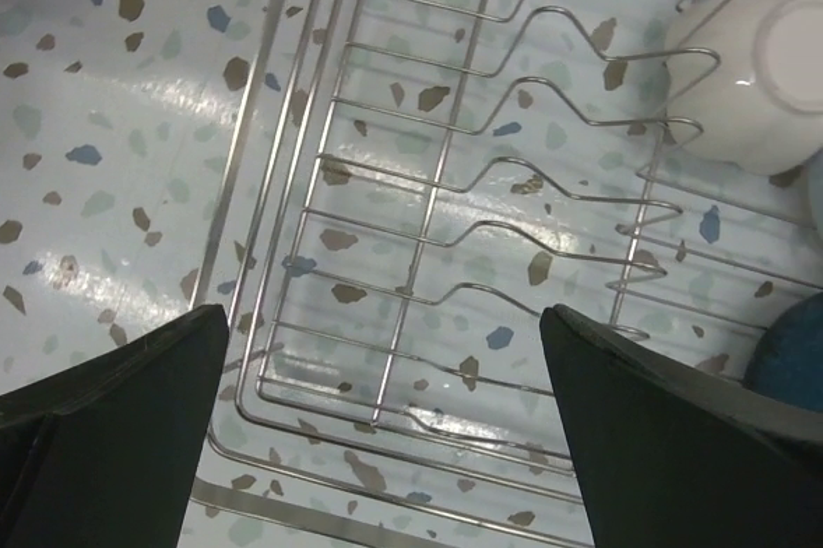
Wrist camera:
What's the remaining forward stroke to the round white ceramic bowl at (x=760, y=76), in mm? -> That'd be 135 mm.
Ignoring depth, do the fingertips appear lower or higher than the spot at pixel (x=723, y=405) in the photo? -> In the photo, the fingertips appear higher than the spot at pixel (x=723, y=405).
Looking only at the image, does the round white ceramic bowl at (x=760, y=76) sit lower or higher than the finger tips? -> In the image, the round white ceramic bowl at (x=760, y=76) appears higher than the finger tips.
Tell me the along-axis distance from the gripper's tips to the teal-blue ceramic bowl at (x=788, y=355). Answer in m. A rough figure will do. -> Roughly 0.05 m.
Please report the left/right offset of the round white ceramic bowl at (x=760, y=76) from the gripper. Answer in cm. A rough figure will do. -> 17 cm right, more or less.
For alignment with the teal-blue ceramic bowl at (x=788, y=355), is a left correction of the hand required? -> No.
